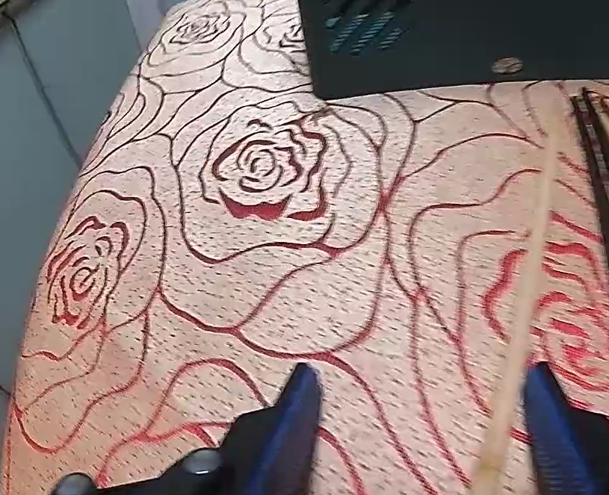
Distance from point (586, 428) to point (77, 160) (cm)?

Somewhere around 87.0 cm.

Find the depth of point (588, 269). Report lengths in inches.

Somewhere near 5.2 in.

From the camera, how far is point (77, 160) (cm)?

I'd say 77.1 cm.

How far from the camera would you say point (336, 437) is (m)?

About 0.118 m.

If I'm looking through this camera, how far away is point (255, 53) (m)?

Around 0.290 m.

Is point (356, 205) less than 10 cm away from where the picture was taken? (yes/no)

No.

